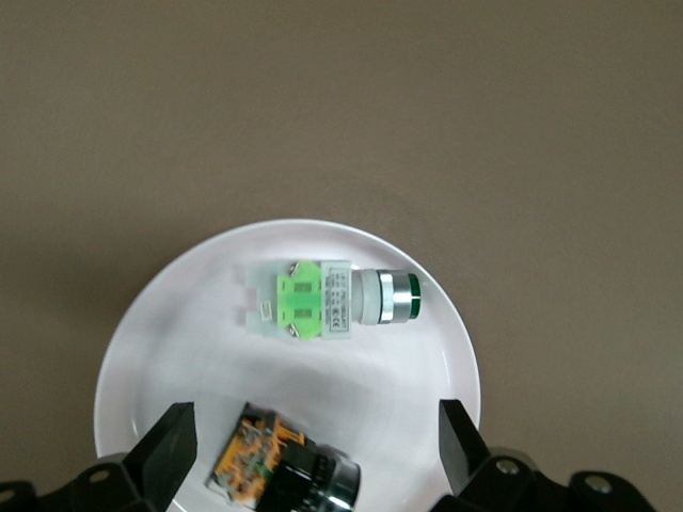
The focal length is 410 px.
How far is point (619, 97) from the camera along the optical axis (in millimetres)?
242

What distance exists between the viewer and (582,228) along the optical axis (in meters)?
0.239

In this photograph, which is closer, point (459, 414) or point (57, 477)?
point (459, 414)

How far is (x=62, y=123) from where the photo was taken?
0.198 metres

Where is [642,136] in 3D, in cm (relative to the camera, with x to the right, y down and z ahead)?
(17.9, -7.3, 24.4)

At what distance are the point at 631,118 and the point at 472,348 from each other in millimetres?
170

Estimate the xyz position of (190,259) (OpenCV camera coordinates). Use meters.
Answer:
(-0.071, 0.001, 0.192)

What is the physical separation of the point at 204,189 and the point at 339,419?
0.453ft

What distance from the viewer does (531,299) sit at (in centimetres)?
23.4

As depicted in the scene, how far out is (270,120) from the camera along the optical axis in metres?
0.213

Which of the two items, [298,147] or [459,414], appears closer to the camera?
[459,414]

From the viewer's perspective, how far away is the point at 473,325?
0.229 meters

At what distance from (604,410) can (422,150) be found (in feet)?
0.608

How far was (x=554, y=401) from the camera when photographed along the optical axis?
0.236 meters

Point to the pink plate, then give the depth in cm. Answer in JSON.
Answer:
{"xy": [192, 320], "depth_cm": 20.4}

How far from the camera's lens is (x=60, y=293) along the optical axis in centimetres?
19.8

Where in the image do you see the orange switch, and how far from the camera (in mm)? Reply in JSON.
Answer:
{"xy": [281, 467], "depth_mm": 190}

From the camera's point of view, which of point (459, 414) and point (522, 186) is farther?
point (522, 186)

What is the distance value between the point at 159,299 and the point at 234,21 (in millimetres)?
145
